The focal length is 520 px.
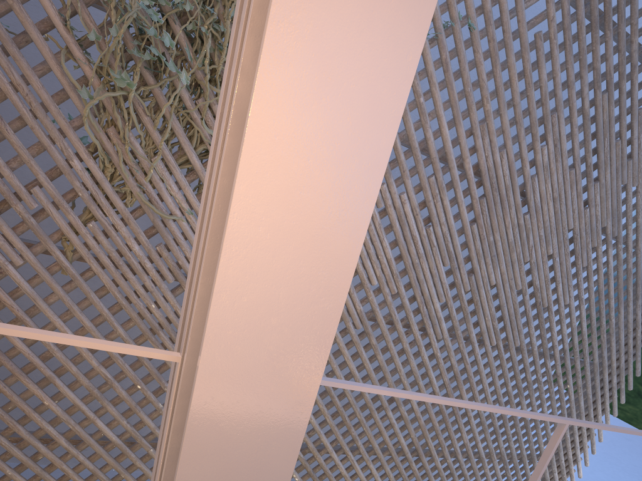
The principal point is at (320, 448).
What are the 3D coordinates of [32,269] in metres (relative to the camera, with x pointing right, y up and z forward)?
(-1.70, 1.05, 3.04)

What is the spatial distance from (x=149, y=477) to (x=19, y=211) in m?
1.18

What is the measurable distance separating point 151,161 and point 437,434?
210cm

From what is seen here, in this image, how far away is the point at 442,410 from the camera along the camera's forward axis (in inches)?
121

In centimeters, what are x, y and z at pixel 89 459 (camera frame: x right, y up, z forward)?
(-103, -5, 230)

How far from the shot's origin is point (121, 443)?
2263 mm

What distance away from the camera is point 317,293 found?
573mm

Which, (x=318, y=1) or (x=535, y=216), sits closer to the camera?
(x=318, y=1)

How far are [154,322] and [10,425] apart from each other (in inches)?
27.1

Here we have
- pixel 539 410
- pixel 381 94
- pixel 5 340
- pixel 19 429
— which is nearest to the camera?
pixel 381 94

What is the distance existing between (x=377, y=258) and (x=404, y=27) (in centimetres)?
197

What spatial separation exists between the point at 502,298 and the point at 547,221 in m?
0.44

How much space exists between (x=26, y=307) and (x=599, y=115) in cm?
330

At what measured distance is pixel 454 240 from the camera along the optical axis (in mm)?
2524

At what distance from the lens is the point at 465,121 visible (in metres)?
3.50

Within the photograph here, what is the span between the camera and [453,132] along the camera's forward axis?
3.51m

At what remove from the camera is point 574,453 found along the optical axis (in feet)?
13.6

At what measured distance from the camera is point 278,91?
47cm

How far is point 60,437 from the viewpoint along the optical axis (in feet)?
6.98

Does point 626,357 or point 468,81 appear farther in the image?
point 626,357

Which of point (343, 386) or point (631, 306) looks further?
point (631, 306)

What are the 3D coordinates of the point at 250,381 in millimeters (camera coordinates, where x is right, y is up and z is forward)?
(-81, 77, 596)

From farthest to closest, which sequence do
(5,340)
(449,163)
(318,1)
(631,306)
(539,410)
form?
(539,410) → (631,306) → (5,340) → (449,163) → (318,1)
